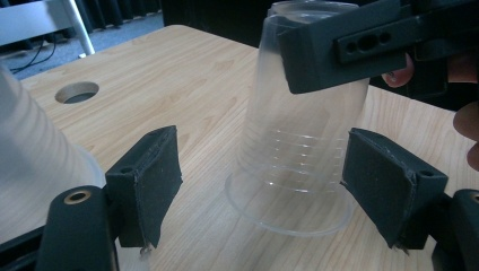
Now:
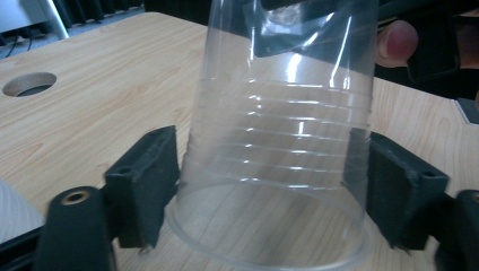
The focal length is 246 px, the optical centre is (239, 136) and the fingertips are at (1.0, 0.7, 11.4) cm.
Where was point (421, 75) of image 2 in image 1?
[419, 94]
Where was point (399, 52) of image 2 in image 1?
[401, 77]
